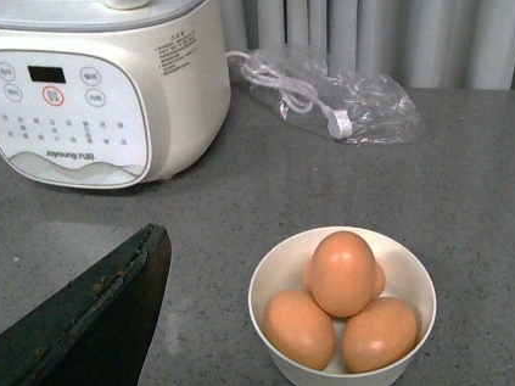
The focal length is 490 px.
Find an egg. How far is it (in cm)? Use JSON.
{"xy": [342, 273], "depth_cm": 29.2}
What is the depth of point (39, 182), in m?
0.45
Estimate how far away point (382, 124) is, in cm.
54.3
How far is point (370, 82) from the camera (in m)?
0.56
